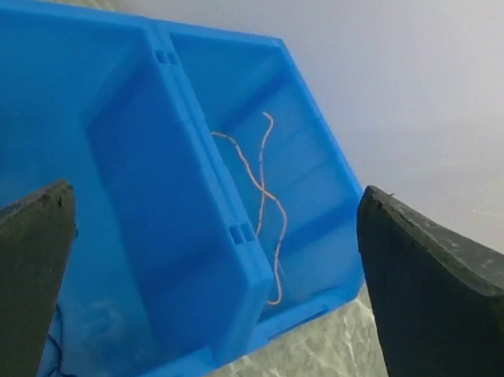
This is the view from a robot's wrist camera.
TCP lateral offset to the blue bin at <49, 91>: left 13.3cm
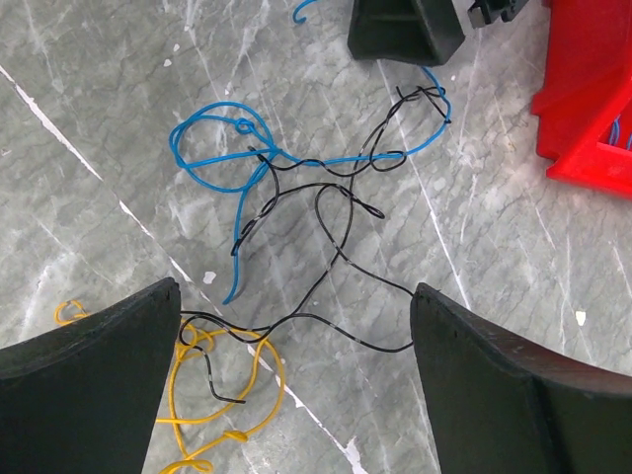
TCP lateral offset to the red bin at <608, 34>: right 17.4cm
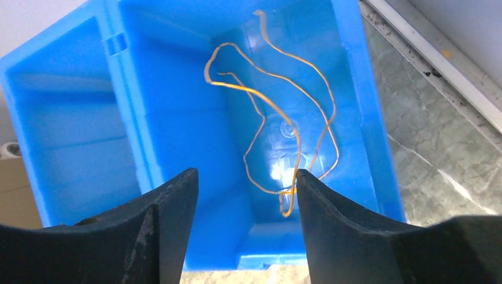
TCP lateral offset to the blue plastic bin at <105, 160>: left 17.4cm
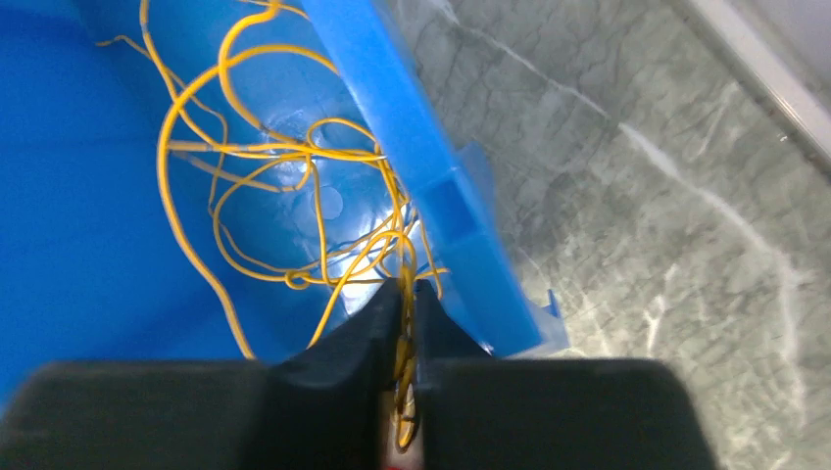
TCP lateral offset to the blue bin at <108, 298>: left 10.2cm
